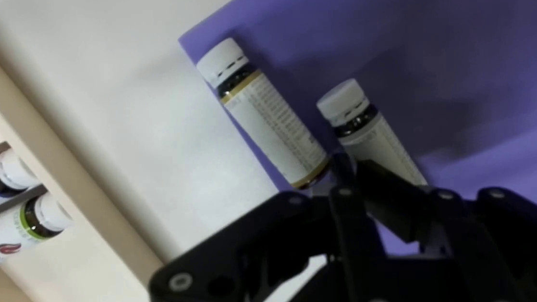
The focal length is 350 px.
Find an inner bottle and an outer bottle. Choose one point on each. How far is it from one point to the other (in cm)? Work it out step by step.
Inner bottle: at (379, 142), depth: about 15.9 cm
Outer bottle: at (273, 122), depth: about 16.4 cm
Gap in the image plane: about 4.9 cm
Depth gap = 16.4 - 15.9 = 0.5 cm
Straight-line distance = sqrt(gap in the image plane^2 + depth gap^2) = sqrt(4.9^2 + 0.5^2) = 4.9 cm
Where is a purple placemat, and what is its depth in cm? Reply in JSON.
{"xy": [489, 60], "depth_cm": 17.3}
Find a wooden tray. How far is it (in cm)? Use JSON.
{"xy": [57, 163], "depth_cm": 17.8}
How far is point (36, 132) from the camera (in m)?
0.18
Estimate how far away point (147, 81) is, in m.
0.18
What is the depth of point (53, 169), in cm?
17.3
